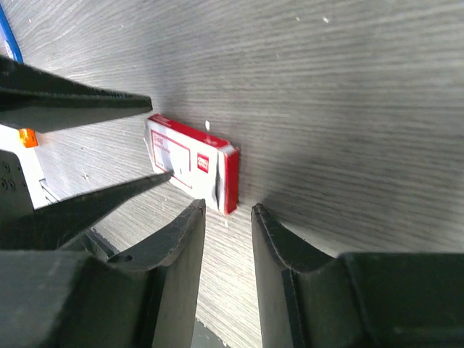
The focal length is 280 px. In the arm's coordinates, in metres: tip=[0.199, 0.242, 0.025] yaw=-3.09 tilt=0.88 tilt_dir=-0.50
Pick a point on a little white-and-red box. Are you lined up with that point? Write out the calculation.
Little white-and-red box: at (201, 159)
Spot straight below the gripper: (232, 205)
Offset right in the image ~ -0.019 m
Offset up in the image ~ 0.023 m
Image right, in the arm's axes = (cos(yaw), sin(yaw)) = (cos(-3.09), sin(-3.09)) = (-0.999, -0.052)
Image up, in the arm's axes = (-sin(yaw), cos(yaw)) = (0.052, -0.999)
Move = offset right * image right + offset up * image up = -0.019 * (-0.999, -0.052) + 0.023 * (0.052, -0.999) = (0.020, -0.022) m
Target = tip + move = (0.199, 0.242) + (0.020, -0.022) = (0.219, 0.220) m
Distance to move = sqrt(0.020**2 + (-0.022)**2) = 0.030 m
Lined up (within 0.02 m)? 0.030 >= 0.02, so no
